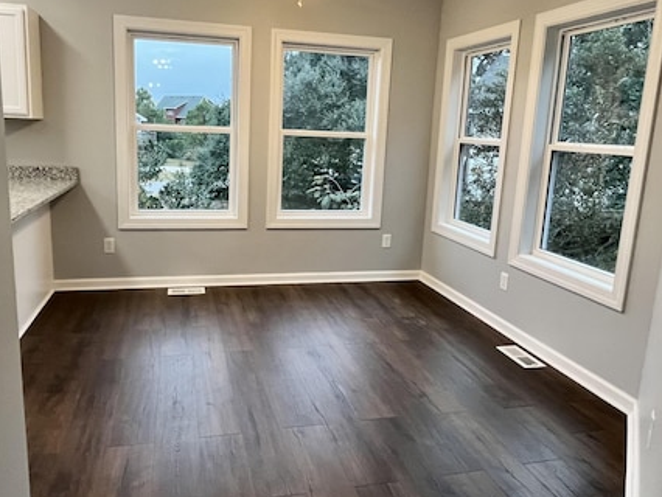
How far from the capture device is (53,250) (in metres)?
3.81

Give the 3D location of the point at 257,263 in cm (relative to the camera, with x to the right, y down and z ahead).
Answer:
(-66, 12, 431)

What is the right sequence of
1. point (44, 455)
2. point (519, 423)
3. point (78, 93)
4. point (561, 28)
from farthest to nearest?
point (78, 93)
point (561, 28)
point (519, 423)
point (44, 455)

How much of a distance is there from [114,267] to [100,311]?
0.56m

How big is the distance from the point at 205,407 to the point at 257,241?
2.05 meters

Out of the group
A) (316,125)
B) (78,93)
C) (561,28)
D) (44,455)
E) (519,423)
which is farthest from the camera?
(316,125)

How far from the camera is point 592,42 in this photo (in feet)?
9.50

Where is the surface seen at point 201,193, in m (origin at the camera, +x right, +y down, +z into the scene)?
(-1.14, -0.49, 4.17)

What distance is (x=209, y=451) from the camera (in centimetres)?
208

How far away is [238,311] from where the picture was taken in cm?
365

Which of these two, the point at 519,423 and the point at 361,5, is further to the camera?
the point at 361,5

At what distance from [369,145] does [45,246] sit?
2799mm

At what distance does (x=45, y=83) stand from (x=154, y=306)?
1870 millimetres

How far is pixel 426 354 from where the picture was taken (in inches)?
123

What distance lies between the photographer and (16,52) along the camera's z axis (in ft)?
10.5

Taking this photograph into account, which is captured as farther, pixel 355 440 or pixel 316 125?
pixel 316 125

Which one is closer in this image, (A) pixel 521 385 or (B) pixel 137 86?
(A) pixel 521 385

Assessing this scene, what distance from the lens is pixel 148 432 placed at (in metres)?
2.18

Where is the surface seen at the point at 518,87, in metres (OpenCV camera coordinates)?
(1.26, -1.10, 3.32)

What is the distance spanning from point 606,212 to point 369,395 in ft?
5.55

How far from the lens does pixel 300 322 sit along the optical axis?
354cm

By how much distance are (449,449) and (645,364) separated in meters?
1.07

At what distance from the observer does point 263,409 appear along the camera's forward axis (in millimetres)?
2419
